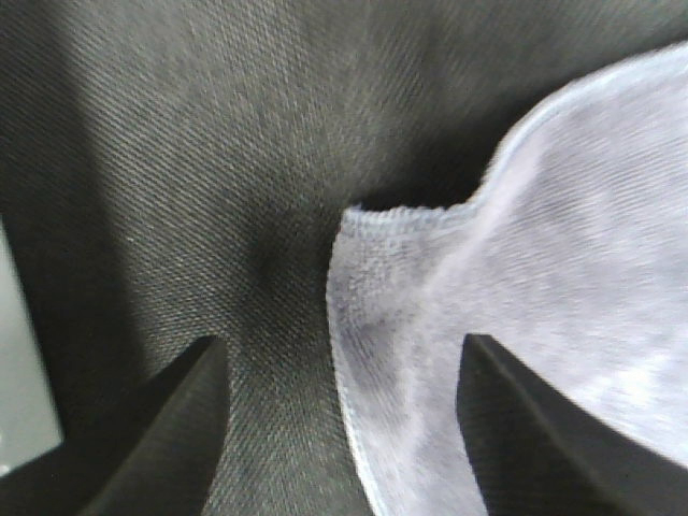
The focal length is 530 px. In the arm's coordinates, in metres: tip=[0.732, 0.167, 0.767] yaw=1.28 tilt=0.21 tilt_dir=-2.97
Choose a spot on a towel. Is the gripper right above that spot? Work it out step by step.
Towel: pixel (430, 312)
Going straight down, the gripper lands at: (351, 323)
Offset right in the image ≈ 0.024 m
Offset up in the image ≈ 0.005 m
Image right, in the arm's axes = (cos(yaw), sin(yaw)) = (cos(1.28), sin(1.28)) = (0.287, 0.958)
Image up, in the arm's axes = (-sin(yaw), cos(yaw)) = (-0.958, 0.287)
Move = offset right * image right + offset up * image up = 0.024 * (0.287, 0.958) + 0.005 * (-0.958, 0.287) = (0.002, 0.024) m
Goal = tip + move = (0.732, 0.167) + (0.002, 0.024) = (0.734, 0.191) m
Length of the move = sqrt(0.002^2 + 0.024^2) = 0.024 m
Lined up (within 0.02 m)? 0.024 >= 0.02, so no
